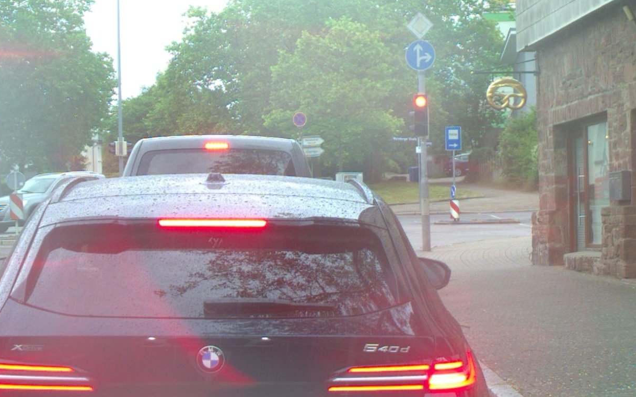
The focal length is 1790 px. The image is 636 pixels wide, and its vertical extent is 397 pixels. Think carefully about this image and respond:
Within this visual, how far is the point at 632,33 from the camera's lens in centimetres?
2217

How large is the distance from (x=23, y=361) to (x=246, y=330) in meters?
0.67

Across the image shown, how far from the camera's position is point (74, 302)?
530 cm

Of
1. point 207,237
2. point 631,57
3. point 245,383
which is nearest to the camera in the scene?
point 245,383

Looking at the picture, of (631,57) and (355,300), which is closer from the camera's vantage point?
(355,300)

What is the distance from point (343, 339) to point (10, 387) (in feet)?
3.30

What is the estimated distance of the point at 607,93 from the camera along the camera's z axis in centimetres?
2358

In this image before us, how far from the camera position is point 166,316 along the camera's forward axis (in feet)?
17.5

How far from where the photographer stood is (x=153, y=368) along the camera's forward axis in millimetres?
5341

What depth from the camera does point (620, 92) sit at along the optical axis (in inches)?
901

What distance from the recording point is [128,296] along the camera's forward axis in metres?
5.34

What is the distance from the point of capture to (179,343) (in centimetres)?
534

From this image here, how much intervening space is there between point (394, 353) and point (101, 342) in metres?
0.88

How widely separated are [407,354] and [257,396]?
48 centimetres

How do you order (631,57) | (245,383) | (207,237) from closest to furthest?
(245,383)
(207,237)
(631,57)

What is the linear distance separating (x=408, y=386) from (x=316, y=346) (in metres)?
0.31

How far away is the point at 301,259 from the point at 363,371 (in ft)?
1.24

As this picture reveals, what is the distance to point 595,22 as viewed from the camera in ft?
78.1

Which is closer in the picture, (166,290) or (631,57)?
(166,290)

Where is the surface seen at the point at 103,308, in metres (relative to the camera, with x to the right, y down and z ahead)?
(-0.63, 0.32, 5.29)

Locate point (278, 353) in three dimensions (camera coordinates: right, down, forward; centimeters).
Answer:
(-12, 45, 527)

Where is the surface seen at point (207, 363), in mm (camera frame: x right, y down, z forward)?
(-327, 484, 5292)
